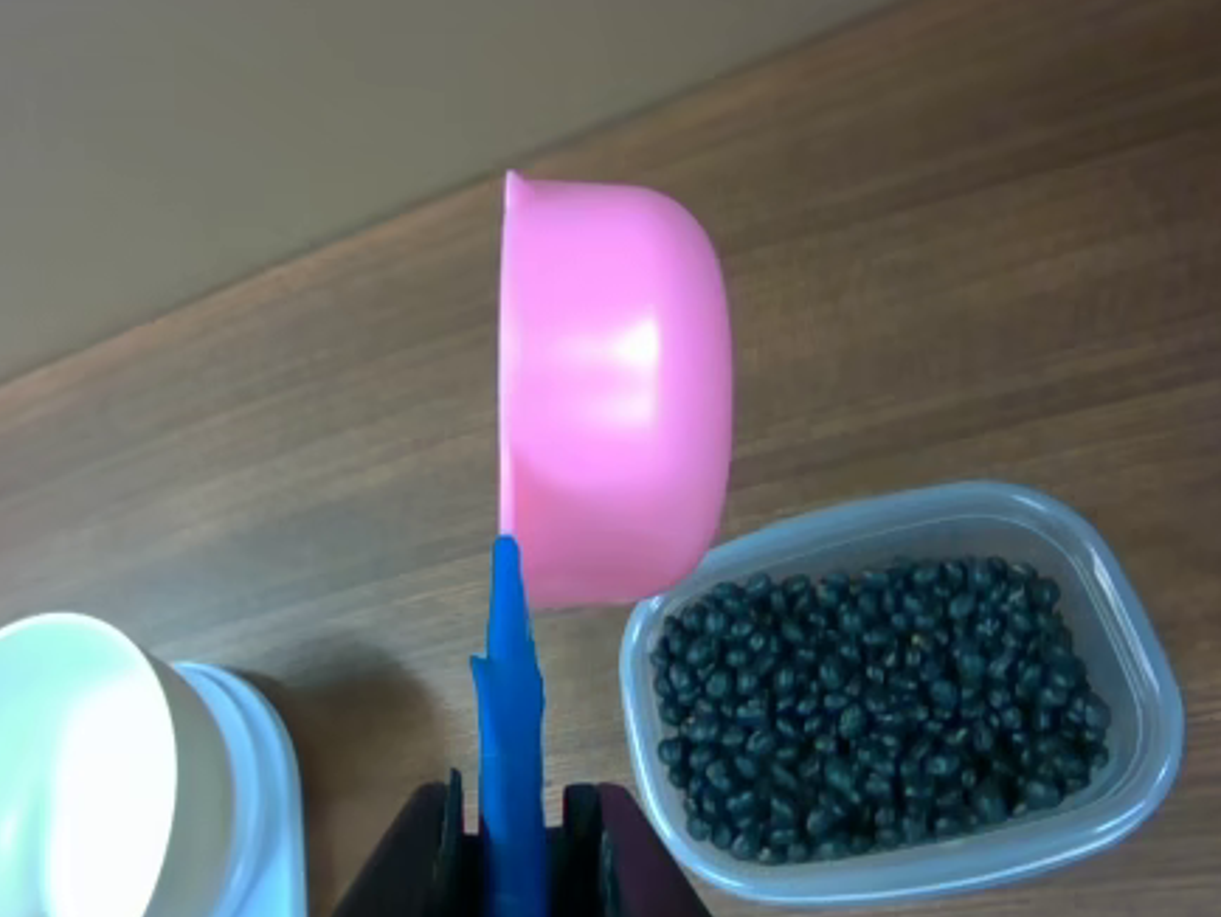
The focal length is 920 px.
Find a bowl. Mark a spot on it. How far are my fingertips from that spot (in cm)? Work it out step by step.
Where the fingertips would meet: pixel (523, 828), depth ≈ 9.5 cm
Bowl: pixel (974, 518), depth ≈ 30.1 cm
Ahead = object depth - fingertip depth = 30.1 - 9.5 = 20.6 cm
Right of the fingertips ≈ 14.9 cm
Down from the fingertips ≈ -2.6 cm
Straight-line distance = sqrt(ahead^2 + right^2 + down^2) = sqrt(20.6^2 + 14.9^2 + (-2.6)^2) = 25.6 cm
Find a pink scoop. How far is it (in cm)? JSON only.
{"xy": [620, 454], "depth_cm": 14.0}
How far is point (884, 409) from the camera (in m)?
0.396
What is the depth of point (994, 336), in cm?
39.0
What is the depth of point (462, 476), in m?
0.465
